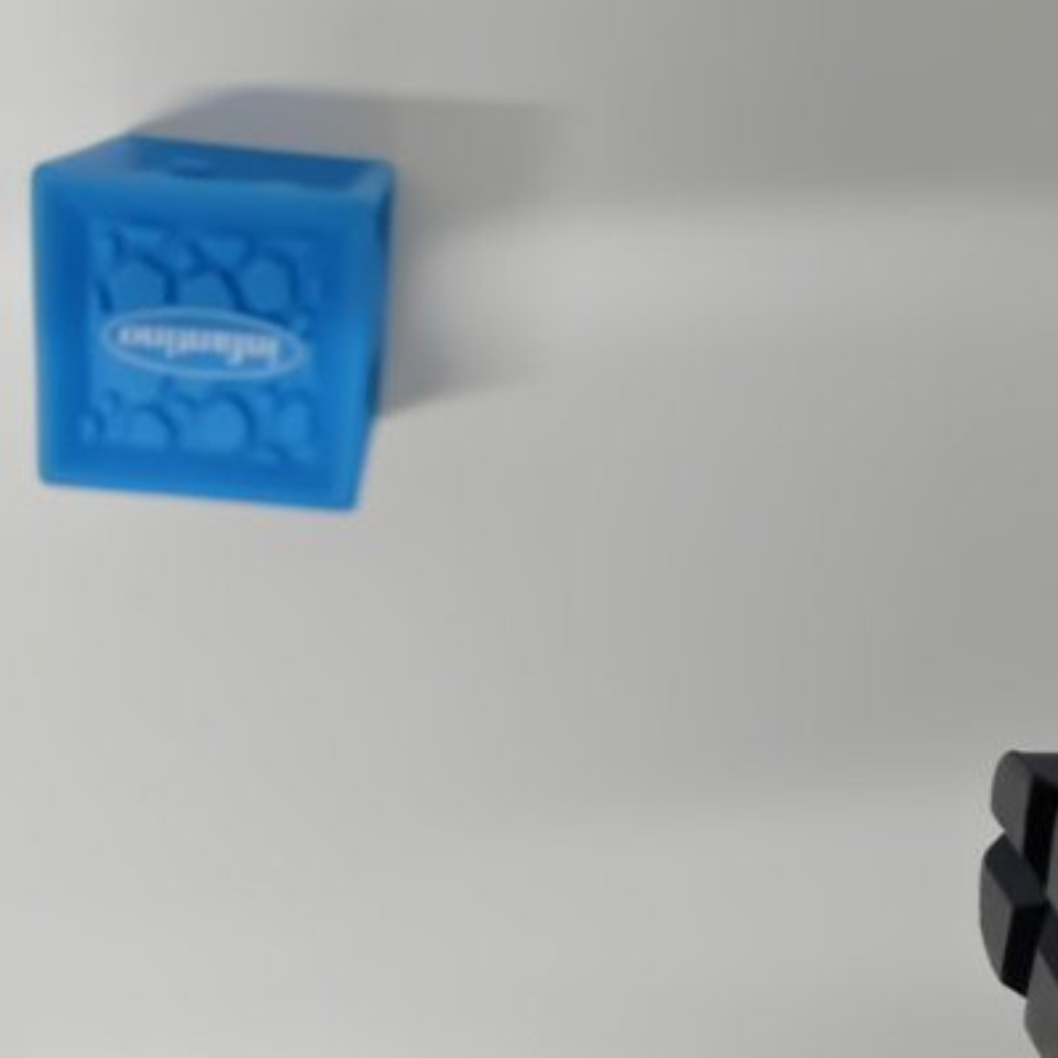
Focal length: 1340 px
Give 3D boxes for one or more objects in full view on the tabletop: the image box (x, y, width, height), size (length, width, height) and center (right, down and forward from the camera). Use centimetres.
1. blue toy block: [32, 133, 360, 376]; [5.6, 5.4, 5.3]; [-5.2, -4.1, 24.0] cm

